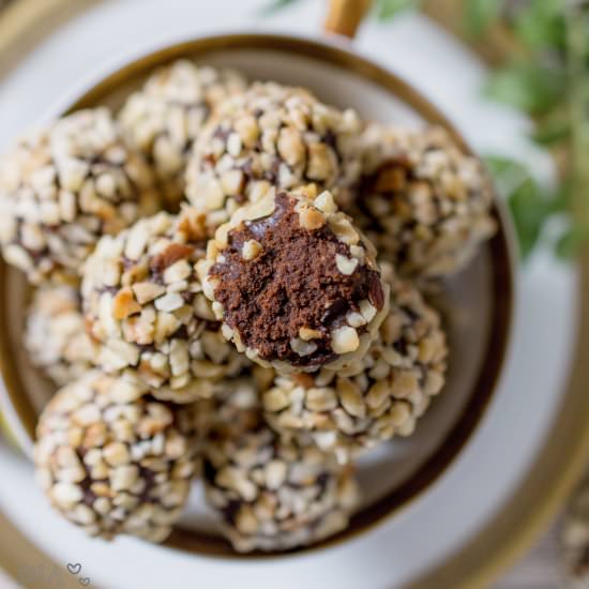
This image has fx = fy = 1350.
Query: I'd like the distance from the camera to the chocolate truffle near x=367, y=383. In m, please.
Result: about 0.217 meters
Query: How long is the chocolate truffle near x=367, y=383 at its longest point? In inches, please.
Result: about 1.2 inches
